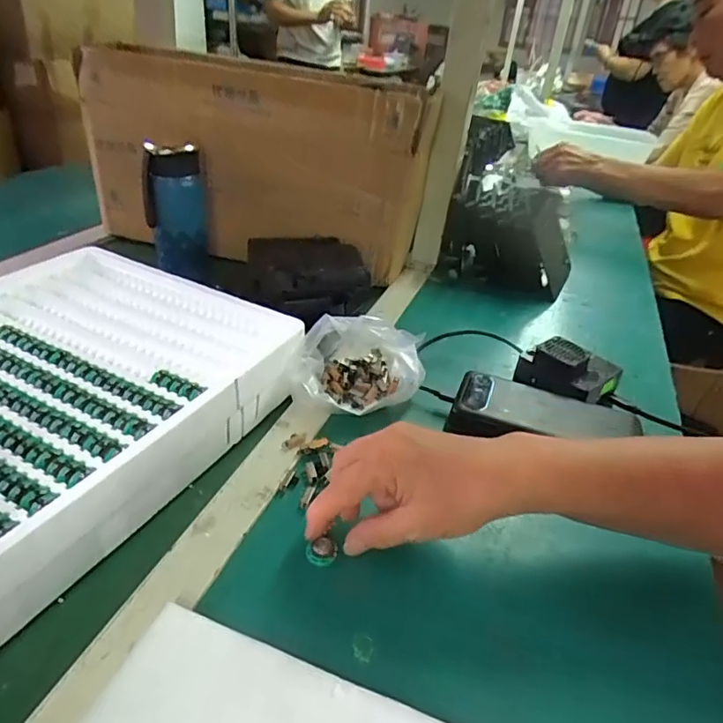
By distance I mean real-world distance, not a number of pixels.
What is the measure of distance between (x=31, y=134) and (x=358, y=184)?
70.76 inches

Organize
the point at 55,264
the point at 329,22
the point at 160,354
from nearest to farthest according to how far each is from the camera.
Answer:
the point at 160,354, the point at 55,264, the point at 329,22

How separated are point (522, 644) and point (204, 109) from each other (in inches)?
24.64

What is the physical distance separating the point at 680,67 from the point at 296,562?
239.5 centimetres

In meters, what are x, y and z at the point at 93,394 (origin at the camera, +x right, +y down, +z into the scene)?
(-0.197, 0.024, 0.395)

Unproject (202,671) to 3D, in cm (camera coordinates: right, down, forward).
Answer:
(-8.1, 15.8, 27.3)

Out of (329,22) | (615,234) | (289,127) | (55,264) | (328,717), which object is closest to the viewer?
(328,717)

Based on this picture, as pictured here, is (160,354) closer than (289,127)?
Yes

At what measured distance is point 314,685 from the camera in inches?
10.69

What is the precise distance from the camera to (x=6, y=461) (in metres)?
0.335

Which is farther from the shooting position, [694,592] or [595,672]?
[694,592]

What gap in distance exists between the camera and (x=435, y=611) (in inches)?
13.05

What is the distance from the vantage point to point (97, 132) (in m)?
0.678

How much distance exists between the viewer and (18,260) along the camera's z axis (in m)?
0.670

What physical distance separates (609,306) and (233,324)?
1.674 ft

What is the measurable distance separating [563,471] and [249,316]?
30.7 cm

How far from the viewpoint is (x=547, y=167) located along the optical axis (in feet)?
3.403

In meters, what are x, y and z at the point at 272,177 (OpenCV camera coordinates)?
(-0.109, -0.224, 0.656)

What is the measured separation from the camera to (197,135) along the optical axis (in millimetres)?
652

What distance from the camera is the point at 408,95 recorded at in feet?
1.970

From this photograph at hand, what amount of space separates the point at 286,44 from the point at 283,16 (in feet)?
0.346

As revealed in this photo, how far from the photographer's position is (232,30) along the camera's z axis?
2.393 meters

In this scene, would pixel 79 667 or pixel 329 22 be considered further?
pixel 329 22
